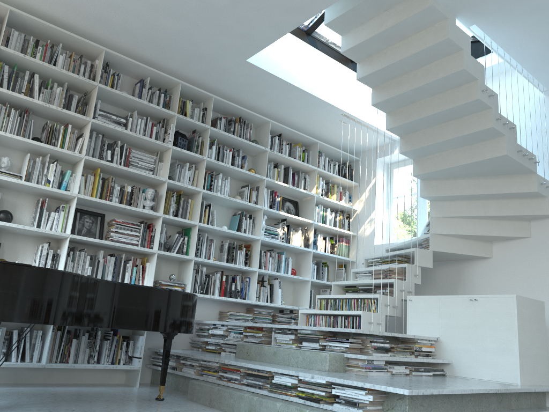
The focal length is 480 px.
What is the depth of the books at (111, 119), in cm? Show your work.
Endpoints: (97, 115), (126, 123)
True size ≈ 30.2 cm
Size in pixels = √((126 − 97)² + (123 − 115)²) = 30 px
Depth = focal length × true size ÷ size in pixels = 480 × 30.2 ÷ 30 = 483.2 cm
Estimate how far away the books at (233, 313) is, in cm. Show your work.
Endpoints: (218, 314), (251, 314)
True size ≈ 37.7 cm
Size in pixels = 251 − 218 = 33 px
Depth = focal length × true size ÷ size in pixels = 480 × 37.7 ÷ 33 = 548.4 cm
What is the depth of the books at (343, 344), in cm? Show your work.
Endpoints: (326, 343), (360, 346)
True size ≈ 27.0 cm
Size in pixels = √((360 − 326)² + (346 − 343)²) = 34 px
Depth = focal length × true size ÷ size in pixels = 480 × 27.0 ÷ 34 = 381.2 cm
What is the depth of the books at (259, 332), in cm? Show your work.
Endpoints: (243, 332), (272, 332)
True size ≈ 26.9 cm
Size in pixels = 272 − 243 = 29 px
Depth = focal length × true size ÷ size in pixels = 480 × 26.9 ÷ 29 = 445.2 cm
